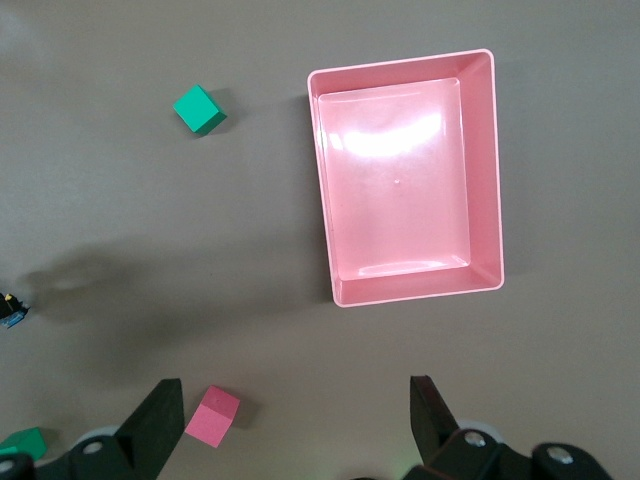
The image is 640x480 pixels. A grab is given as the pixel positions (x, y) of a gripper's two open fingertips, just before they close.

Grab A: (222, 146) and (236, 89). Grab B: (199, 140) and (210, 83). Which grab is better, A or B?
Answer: B

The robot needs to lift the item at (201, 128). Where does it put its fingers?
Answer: [[185, 126], [220, 96]]

